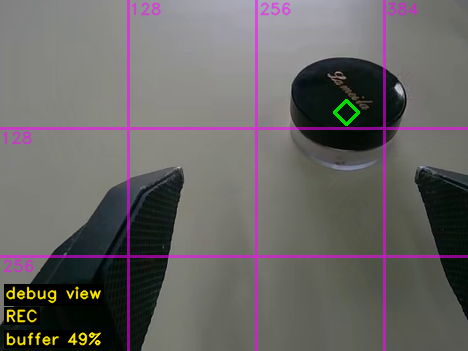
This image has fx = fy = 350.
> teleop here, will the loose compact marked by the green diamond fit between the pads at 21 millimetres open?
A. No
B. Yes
A. No
